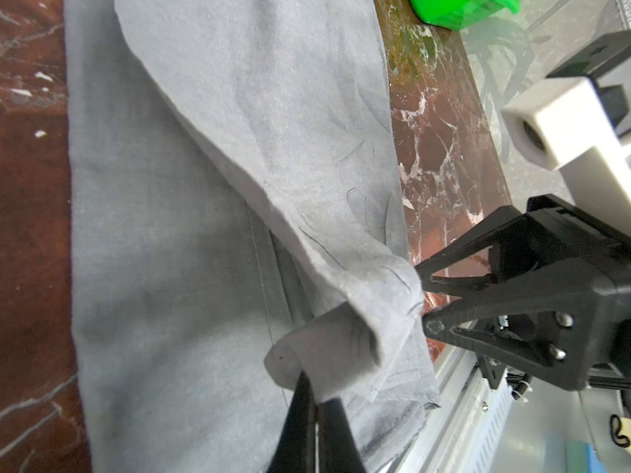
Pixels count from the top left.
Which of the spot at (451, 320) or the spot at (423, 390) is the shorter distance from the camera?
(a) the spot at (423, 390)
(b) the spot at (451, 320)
(b) the spot at (451, 320)
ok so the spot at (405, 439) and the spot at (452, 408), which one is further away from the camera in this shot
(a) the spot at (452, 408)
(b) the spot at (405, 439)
(a) the spot at (452, 408)
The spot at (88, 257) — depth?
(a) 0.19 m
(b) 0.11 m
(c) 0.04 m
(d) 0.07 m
(b) 0.11 m
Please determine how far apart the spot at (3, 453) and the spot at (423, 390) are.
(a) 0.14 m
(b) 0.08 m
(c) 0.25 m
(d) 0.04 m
(c) 0.25 m
